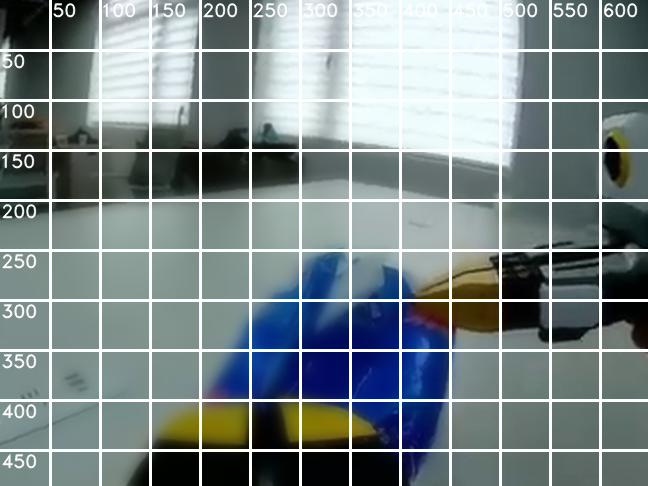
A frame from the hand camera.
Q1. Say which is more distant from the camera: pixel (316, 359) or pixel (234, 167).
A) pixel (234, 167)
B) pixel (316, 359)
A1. A)

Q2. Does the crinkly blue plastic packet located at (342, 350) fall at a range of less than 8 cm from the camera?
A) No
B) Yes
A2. A)

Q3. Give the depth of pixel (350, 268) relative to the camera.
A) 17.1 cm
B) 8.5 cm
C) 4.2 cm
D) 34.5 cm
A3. A)

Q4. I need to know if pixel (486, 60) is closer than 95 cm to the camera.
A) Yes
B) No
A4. B)

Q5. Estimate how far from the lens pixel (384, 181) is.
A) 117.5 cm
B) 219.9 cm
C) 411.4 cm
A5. B)

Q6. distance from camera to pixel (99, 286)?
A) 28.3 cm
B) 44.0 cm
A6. B)

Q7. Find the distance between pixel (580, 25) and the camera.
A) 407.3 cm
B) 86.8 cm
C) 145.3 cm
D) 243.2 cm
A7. C)

